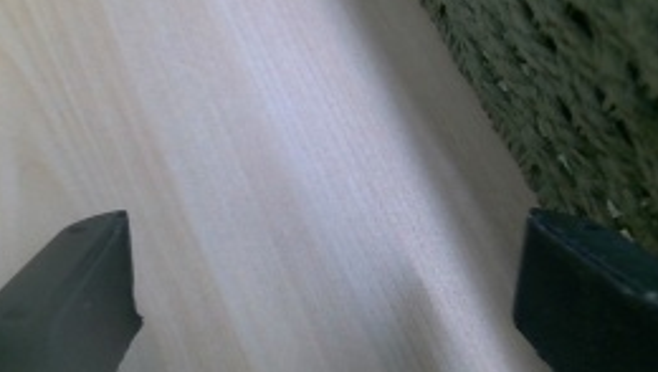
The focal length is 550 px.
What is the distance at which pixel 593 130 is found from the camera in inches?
4.79

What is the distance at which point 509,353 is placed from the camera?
0.144 meters

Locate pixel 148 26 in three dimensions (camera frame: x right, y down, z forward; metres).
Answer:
(-0.055, -0.049, 0.165)

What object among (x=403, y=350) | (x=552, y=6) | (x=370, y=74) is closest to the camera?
(x=552, y=6)

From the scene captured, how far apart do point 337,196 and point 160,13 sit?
79 millimetres

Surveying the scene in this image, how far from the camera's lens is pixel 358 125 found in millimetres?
159

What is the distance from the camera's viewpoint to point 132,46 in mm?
163

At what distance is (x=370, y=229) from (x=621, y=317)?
81 millimetres

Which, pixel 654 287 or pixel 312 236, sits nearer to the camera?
pixel 654 287

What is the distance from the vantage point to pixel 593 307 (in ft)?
0.264

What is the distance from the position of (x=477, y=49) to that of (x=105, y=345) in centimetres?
11.8

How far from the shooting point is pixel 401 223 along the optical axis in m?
0.151

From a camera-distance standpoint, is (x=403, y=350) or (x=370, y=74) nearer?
(x=403, y=350)

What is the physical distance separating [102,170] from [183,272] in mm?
38

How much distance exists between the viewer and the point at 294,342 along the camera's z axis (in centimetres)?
14.1

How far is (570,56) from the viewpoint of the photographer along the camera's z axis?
0.119 metres

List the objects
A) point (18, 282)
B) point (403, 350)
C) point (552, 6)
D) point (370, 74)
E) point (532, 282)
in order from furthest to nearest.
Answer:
point (370, 74)
point (403, 350)
point (552, 6)
point (532, 282)
point (18, 282)

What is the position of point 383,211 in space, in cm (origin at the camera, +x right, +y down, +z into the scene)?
(1.4, 0.7, 15.2)

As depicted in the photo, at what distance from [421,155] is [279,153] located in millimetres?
40

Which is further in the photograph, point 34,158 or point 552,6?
point 34,158

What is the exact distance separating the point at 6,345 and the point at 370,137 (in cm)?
11.4

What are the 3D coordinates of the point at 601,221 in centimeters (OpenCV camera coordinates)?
(6.2, 0.8, 13.2)

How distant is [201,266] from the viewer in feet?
0.478
